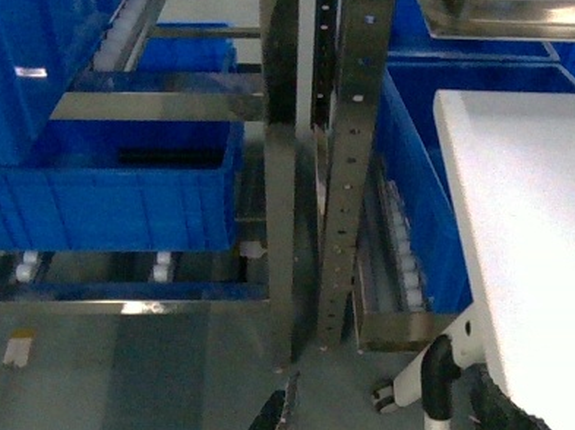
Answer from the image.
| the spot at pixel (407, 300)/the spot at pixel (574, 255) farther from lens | The spot at pixel (407, 300) |
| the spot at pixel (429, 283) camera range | 33.4 inches |
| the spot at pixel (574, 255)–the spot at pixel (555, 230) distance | 1.0 inches |
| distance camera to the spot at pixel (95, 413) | 43.4 inches |
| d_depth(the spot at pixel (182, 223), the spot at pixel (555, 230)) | 21.5 inches |
